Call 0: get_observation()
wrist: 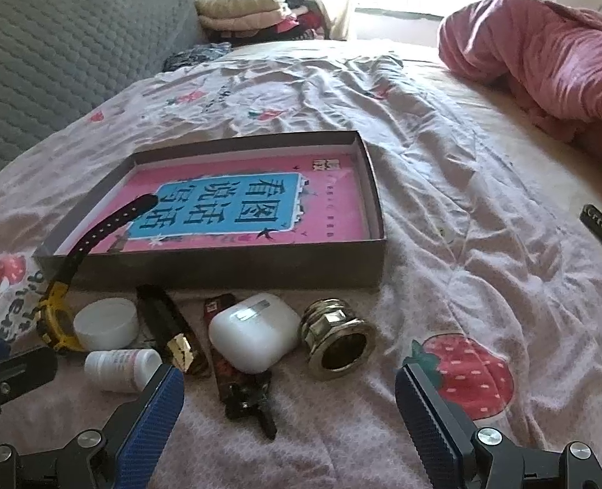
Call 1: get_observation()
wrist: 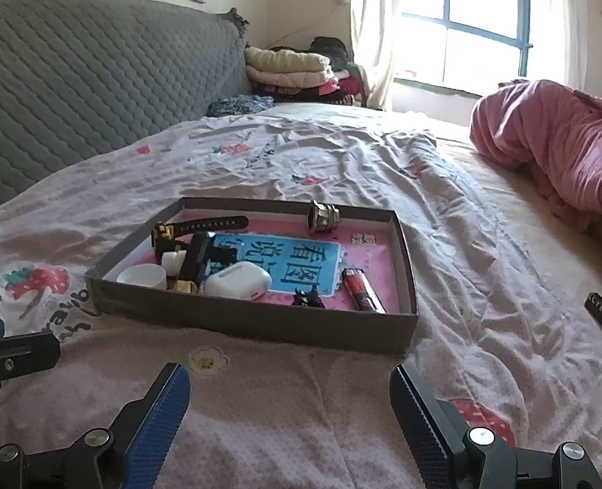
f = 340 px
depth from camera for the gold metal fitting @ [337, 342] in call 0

Close to 7.4 inches.

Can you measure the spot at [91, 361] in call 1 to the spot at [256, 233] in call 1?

They're about 10.1 inches apart.

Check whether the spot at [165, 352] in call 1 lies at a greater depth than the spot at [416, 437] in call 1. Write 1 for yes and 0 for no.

1

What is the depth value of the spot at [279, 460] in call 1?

That's 6.7 inches.

